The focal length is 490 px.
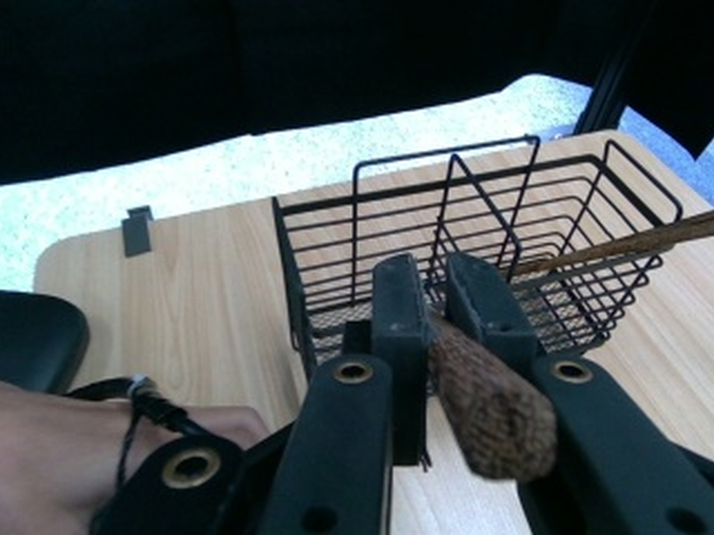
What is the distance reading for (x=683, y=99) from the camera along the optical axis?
3.994 feet

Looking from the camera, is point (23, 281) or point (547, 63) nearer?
point (23, 281)

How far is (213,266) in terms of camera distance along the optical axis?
40.2 cm

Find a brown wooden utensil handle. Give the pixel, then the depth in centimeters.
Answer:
[487,406], 6.4 centimeters

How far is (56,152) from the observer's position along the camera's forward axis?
3.572ft

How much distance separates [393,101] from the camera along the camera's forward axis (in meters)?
1.297

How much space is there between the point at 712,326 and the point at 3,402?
462 millimetres

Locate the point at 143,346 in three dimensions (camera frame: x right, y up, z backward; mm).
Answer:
(-151, -56, -353)

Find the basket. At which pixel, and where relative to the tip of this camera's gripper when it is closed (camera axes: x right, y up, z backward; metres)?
(474,235), offset (0.085, 0.036, -0.300)

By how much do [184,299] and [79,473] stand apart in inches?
7.37

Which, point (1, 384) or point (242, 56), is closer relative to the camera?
point (1, 384)

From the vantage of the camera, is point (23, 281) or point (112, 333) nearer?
point (112, 333)

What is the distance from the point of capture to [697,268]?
1.320ft

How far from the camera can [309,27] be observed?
1069 millimetres

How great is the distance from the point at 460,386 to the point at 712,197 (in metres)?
1.755

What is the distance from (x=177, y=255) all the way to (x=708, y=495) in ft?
1.334

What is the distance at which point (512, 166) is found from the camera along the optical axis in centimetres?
49.0

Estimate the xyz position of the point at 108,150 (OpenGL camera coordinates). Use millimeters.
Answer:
(-558, 264, -1122)

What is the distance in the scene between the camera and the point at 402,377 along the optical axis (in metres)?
0.082
